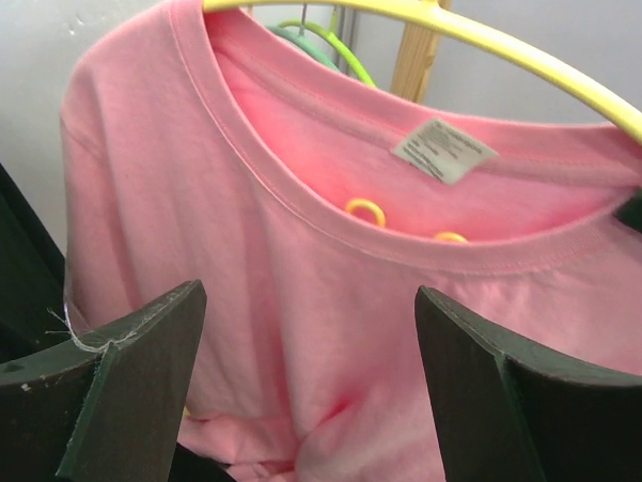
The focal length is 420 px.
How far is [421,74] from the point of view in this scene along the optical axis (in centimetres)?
51.2

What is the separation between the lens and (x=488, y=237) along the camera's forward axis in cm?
20.3

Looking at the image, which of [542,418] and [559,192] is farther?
[559,192]

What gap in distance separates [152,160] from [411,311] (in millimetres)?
170

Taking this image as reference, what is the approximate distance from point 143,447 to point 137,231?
188 millimetres

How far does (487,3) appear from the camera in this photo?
0.594 meters

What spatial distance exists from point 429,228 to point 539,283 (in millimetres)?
58

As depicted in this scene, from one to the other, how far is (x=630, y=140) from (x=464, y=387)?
124mm

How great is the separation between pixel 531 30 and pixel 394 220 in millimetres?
512

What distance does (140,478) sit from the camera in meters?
0.095

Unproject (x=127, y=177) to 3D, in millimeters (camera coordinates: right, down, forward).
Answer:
(-113, -37, 242)

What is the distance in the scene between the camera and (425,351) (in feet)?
0.445

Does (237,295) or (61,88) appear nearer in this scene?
(237,295)

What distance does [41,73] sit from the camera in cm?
47.5

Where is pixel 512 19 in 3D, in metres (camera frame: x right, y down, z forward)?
(0.265, -0.306, 0.581)

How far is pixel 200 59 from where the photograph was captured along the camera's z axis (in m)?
0.196

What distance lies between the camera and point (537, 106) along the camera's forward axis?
60.1 cm

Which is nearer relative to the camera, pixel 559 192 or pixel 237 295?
pixel 559 192

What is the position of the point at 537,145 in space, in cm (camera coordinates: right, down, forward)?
(9.0, -3.9, 17.4)

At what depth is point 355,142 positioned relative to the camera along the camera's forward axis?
0.205 metres

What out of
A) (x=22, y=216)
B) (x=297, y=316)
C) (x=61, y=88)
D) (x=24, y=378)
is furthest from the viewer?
(x=61, y=88)

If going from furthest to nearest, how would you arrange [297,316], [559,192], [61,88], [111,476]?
[61,88], [297,316], [559,192], [111,476]

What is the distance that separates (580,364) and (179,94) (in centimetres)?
20.5
